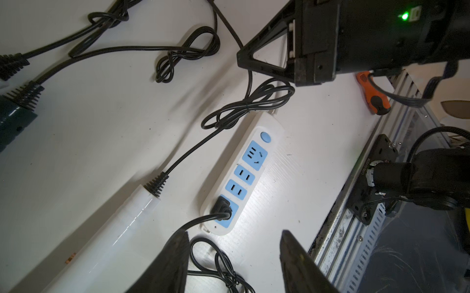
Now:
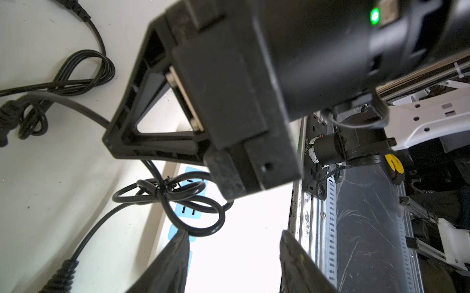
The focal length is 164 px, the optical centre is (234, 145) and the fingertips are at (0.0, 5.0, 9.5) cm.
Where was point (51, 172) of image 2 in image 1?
[165, 111]
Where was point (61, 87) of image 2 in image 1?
[184, 51]
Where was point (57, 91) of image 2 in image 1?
[181, 54]
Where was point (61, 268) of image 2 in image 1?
[159, 176]
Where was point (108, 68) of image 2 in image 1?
[215, 44]
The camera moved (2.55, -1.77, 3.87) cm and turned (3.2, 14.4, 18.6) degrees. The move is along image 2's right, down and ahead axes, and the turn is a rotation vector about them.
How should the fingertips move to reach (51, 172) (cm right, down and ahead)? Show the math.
In image 1: (165, 111)
Lens distortion: small
Corrected for the turn = (165, 111) rotated by (-3.2, -14.4, -18.6) degrees = (103, 150)
Disparity in x = 103 - 51 = 52 px
Pixels from centre = 103 - 234 = -131 px
Depth = (focal length · move right - pixels from centre · move ahead) / disparity = (164 · 2.55 - (-131) · 3.87) / 52 = (418.2 - (-506.97)) / 52 = 925.17 / 52 = 17.8 cm
Right of the camera = (x - centre x) · depth / focal length = (51 - 234) · 17.8 / 164 = -19.9 cm
Down from the camera = (y - centre y) · depth / focal length = (172 - 145) · 17.8 / 164 = 2.9 cm
From the fingertips = (right, down, depth) - fingertips = (-19.9, 2.9, 17.8) - (0.0, 5.0, 9.5) = (-19.9, -2.1, 8.3) cm
Is that point where the fingertips would close? no
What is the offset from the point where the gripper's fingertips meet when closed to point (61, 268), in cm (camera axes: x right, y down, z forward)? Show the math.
In image 1: (159, 176)
Lens distortion: small
Corrected for the turn = (159, 176) rotated by (-3.2, -14.4, -18.6) degrees = (119, 225)
Disparity in x = 119 - 61 = 58 px
Pixels from centre = 119 - 234 = -115 px
Depth = (focal length · move right - pixels from centre · move ahead) / disparity = (164 · 2.55 - (-115) · 3.87) / 58 = (418.2 - (-445.05)) / 58 = 863.25 / 58 = 14.9 cm
Right of the camera ≈ -15.8 cm
Down from the camera ≈ 10.5 cm
From the fingertips = (right, down, depth) - fingertips = (-15.8, 10.5, 14.9) - (0.0, 5.0, 9.5) = (-15.8, 5.5, 5.4) cm
Is that point where the fingertips would close? no
